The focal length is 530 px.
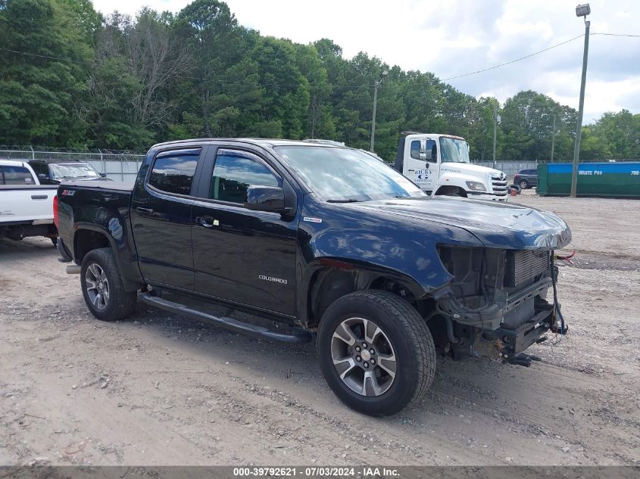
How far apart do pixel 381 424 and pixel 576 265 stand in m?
6.68

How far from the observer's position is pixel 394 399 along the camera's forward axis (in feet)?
11.6

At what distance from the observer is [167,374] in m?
4.46

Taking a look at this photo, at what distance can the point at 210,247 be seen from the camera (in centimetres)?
467

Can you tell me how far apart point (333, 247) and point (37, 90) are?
133ft

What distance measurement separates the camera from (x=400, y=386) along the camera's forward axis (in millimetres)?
3496

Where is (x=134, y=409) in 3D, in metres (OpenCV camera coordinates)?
(-1.35, 1.24, 3.82)

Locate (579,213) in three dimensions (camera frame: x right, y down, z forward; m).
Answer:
(9.17, -0.94, 18.62)

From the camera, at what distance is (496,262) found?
3537 millimetres

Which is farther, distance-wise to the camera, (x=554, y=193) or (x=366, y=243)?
(x=554, y=193)

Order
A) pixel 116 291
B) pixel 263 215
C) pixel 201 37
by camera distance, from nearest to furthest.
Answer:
pixel 263 215 → pixel 116 291 → pixel 201 37

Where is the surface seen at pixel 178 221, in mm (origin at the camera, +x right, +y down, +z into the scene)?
(-1328, -171, 4934)

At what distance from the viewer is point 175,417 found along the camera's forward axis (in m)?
3.71

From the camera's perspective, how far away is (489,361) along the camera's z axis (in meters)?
4.80

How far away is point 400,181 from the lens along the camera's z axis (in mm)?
5219

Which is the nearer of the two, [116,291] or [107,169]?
[116,291]

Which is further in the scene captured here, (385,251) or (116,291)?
(116,291)

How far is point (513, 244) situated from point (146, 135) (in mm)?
47542

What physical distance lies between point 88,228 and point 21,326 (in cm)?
126

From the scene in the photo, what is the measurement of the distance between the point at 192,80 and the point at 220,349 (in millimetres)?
51364

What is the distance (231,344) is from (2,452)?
2.23 metres

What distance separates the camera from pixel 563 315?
238 inches

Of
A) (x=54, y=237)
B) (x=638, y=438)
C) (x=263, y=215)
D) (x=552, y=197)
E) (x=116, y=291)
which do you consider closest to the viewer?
(x=638, y=438)
